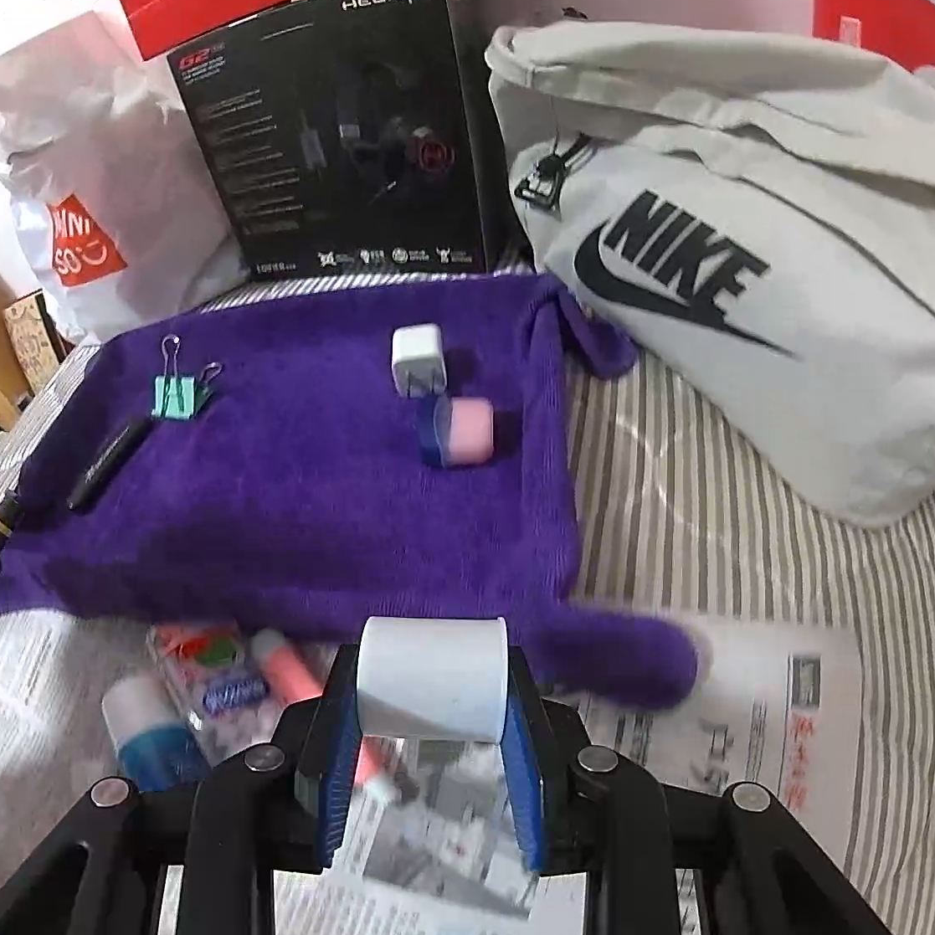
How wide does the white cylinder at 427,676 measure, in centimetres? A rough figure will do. 3 centimetres
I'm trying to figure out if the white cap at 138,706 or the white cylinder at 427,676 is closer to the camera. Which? the white cylinder
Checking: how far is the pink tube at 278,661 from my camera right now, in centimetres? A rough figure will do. 19 centimetres
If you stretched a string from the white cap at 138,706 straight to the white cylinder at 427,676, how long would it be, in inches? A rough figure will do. 5 inches
